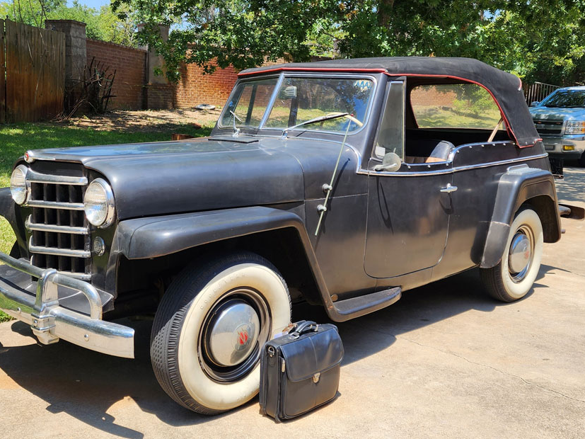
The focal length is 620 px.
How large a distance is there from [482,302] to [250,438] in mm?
2904

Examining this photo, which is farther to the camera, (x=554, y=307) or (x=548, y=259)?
(x=548, y=259)

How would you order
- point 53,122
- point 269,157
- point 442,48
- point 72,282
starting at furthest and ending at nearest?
point 53,122 > point 442,48 > point 269,157 > point 72,282

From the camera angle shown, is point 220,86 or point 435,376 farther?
point 220,86

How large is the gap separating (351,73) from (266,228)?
58.7 inches

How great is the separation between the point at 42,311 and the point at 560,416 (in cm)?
268

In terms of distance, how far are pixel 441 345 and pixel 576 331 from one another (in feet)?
3.58

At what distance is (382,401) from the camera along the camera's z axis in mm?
3383

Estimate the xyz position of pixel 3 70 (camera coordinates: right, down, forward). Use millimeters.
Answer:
(-5988, -3083, 12577)

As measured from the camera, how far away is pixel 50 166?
3.21 metres

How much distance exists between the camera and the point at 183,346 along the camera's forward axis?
2904 millimetres

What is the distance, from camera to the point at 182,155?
3.29 metres

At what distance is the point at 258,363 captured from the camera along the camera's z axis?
3.33 meters

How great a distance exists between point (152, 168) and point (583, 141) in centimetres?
1283

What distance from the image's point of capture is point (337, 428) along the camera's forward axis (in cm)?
309

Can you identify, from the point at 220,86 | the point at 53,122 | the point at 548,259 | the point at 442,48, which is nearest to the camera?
the point at 548,259

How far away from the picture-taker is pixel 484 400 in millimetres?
3451

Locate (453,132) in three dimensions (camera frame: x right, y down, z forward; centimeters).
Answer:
(147, -79, 570)

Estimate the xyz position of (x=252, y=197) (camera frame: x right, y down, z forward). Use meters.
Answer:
(-0.22, -0.12, 3.29)

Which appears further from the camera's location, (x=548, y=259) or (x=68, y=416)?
(x=548, y=259)

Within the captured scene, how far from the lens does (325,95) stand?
4117mm

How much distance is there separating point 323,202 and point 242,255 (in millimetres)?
666

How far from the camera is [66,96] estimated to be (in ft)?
47.1
